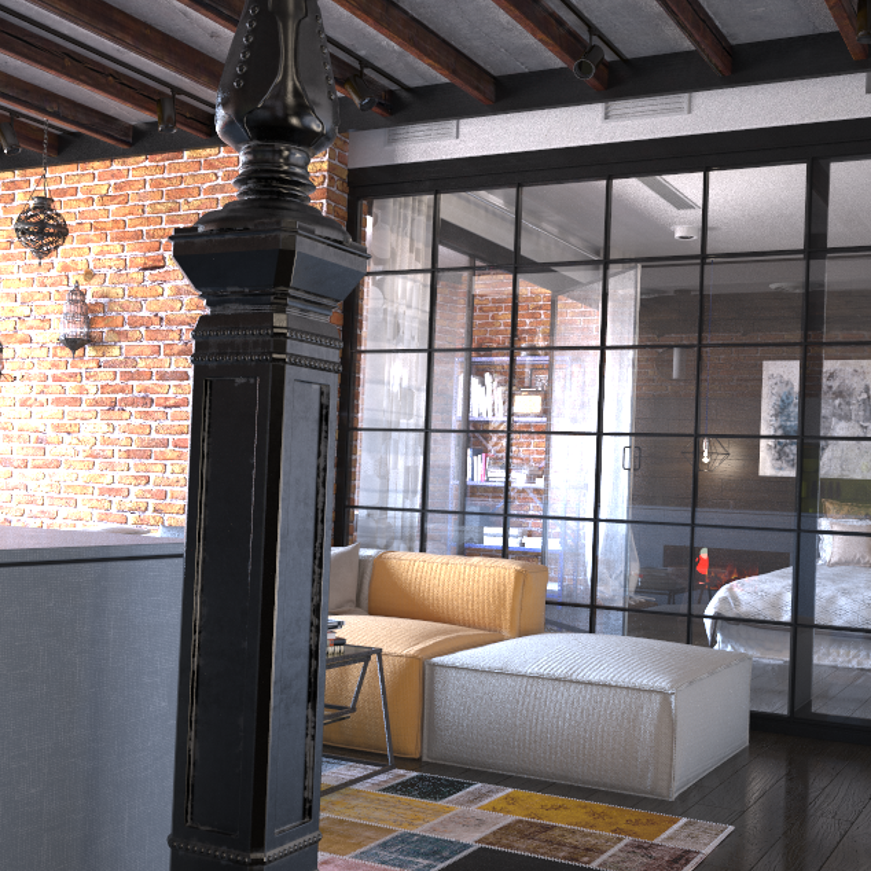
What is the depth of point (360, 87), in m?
5.107
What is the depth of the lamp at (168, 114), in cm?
562.9
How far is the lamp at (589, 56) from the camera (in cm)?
466.2
